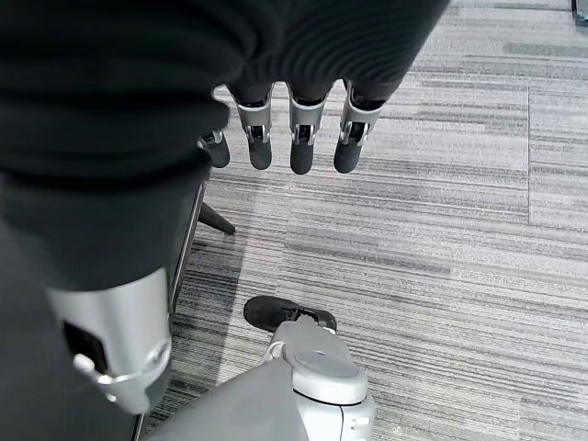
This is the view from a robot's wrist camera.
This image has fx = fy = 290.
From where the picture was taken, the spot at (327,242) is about 597 mm away.
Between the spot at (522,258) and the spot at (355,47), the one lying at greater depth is the spot at (522,258).
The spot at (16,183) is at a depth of 49 mm.
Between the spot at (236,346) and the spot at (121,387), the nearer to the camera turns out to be the spot at (121,387).
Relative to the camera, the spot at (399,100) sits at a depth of 643 mm.
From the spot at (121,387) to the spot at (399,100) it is 722 mm.
